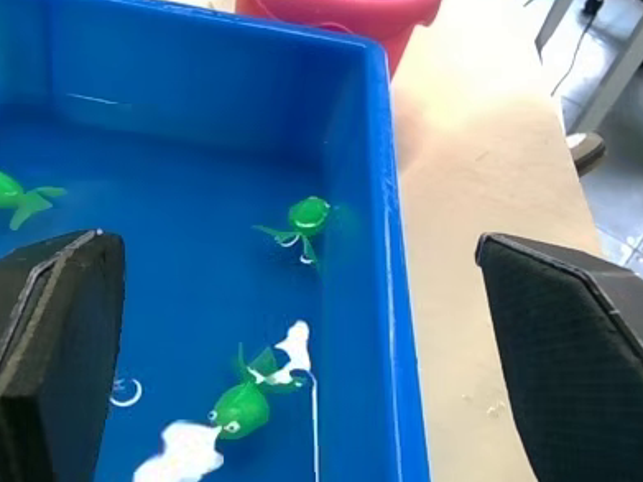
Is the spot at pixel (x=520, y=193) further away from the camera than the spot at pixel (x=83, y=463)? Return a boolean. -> true
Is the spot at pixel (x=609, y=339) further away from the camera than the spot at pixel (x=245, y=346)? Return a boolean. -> false
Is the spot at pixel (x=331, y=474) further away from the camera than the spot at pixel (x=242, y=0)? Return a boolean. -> false
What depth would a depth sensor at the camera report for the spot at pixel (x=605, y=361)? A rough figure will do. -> around 7cm
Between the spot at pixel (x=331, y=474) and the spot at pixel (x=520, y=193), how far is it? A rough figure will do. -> around 24cm
